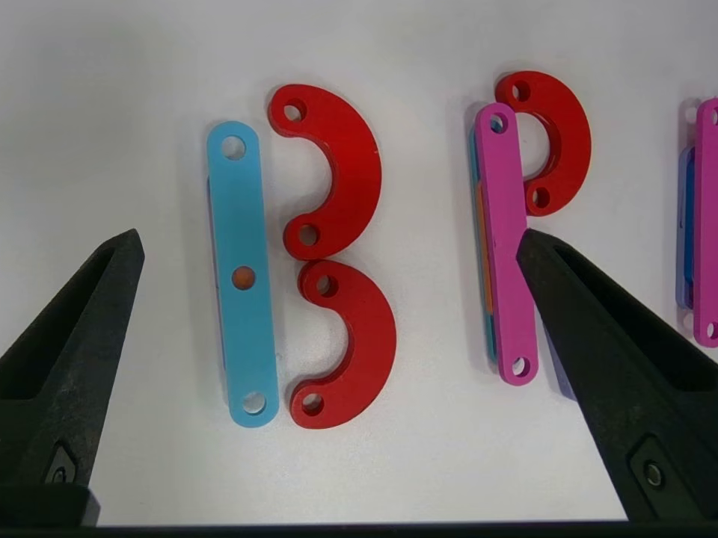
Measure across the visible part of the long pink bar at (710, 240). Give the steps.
True span ≈ 13.1 cm
Edge pixels: (708, 346), (715, 98)
Span in pixels = √((715 − 708)² + (346 − 98)²) = 248 px
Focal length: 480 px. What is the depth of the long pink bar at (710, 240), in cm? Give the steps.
Depth = focal length × true span / span in pixels = 480 × 13.1 / 248 = 25.4 cm
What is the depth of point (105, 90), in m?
0.18
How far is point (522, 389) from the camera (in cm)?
23.8
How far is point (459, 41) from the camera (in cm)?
22.2
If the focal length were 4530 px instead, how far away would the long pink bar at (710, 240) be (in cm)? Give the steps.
Depth = focal length × true span / span in pixels = 4530 × 13.1 / 248 = 239.3 cm
